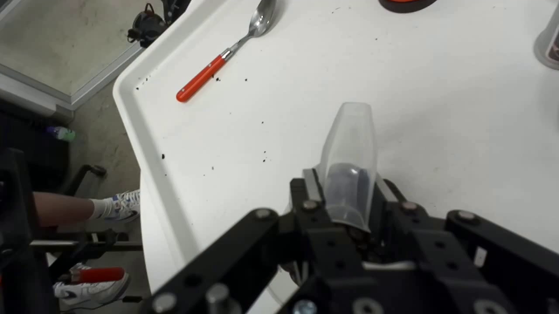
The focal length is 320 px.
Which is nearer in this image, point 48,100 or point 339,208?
point 339,208

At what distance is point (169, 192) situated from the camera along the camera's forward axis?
1.328 ft

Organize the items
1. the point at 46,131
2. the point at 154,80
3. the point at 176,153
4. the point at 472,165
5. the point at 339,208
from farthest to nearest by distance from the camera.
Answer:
the point at 46,131 → the point at 154,80 → the point at 176,153 → the point at 472,165 → the point at 339,208

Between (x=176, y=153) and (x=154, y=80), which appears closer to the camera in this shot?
(x=176, y=153)

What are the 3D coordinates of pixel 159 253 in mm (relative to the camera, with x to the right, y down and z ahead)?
(-149, 119, 399)

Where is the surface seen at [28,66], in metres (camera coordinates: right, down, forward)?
(-1.553, -0.567, 1.984)

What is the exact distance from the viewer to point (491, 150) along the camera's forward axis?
0.268 m

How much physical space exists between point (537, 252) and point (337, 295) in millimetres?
73

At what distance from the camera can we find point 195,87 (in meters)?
0.431

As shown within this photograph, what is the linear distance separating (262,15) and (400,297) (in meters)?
0.393

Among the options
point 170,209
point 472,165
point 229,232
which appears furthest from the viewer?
point 170,209

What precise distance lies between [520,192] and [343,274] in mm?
241

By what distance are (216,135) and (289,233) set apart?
30.2cm

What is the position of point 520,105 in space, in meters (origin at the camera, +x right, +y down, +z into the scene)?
(0.203, -0.044, 0.269)

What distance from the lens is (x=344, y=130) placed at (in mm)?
182

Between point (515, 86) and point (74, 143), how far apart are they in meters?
2.082

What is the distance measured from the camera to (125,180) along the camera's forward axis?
155.6cm

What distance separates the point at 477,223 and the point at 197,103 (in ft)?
1.237

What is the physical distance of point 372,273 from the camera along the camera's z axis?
92mm

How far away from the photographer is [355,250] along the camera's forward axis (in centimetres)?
9.4

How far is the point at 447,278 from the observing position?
0.083 metres

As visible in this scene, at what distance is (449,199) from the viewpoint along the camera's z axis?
0.890ft

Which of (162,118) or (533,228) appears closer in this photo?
(533,228)
